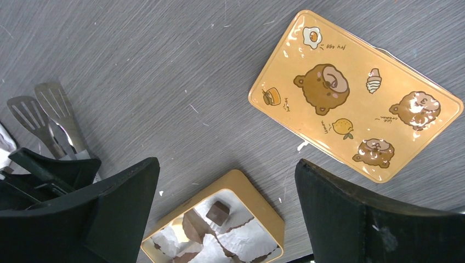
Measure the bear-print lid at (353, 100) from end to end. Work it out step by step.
True size ≈ 18.9 cm
Opposite edges: (275, 50), (425, 146)
Apparent size = √((425 − 275)² + (146 − 50)²) = 178 px
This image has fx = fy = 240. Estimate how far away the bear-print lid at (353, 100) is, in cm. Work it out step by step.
Depth = focal length × true size / apparent size = 240 × 18.9 / 178 = 25.5 cm
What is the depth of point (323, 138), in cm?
27.4
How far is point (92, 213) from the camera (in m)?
0.079
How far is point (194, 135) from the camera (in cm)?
32.9
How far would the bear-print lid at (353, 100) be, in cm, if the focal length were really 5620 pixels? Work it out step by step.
Depth = focal length × true size / apparent size = 5620 × 18.9 / 178 = 596.7 cm
